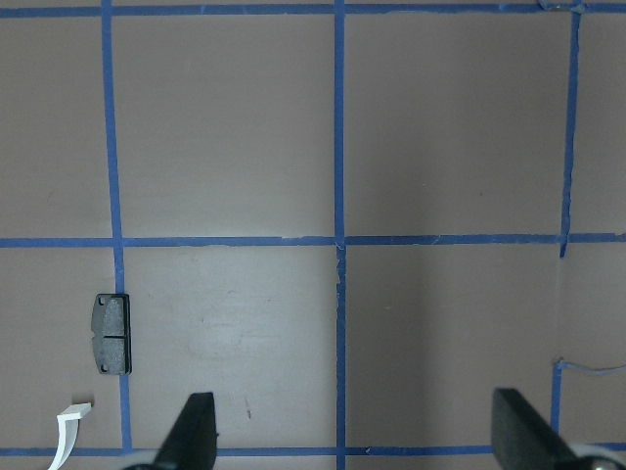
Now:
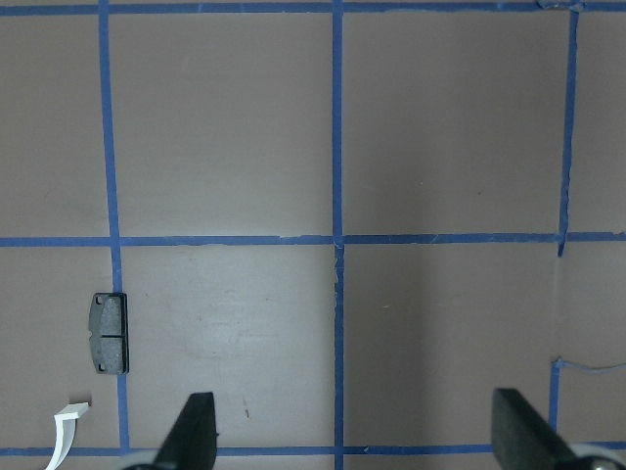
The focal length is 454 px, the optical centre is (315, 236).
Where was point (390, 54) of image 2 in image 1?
[392, 55]
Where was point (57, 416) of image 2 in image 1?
[59, 417]
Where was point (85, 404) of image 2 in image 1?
[88, 405]
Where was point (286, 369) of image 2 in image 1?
[288, 370]
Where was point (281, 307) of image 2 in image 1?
[283, 308]
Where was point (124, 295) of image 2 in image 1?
[127, 296]
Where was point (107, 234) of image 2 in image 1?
[109, 235]
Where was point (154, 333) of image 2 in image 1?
[156, 334]
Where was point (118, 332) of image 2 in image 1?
[121, 333]
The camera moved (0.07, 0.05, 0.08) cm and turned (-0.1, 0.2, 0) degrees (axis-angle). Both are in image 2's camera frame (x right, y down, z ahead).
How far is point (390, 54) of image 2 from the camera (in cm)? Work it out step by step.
Match in image 1: (392, 55)
Lens distortion: small
Without the rotation = (392, 55) rotated by (0.1, -0.2, 0) degrees = (390, 54)
Parallax in x = 390 − 390 = 0 px, too small to triangulate
Depth ≈ 46.8 cm
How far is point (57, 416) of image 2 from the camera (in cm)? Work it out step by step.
Match in image 1: (59, 417)
Lens distortion: small
Without the rotation = (59, 417) rotated by (0.1, -0.2, 0) degrees = (57, 416)
Parallax in x = 57 − 57 = 0 px, too small to triangulate
Depth ≈ 47.6 cm
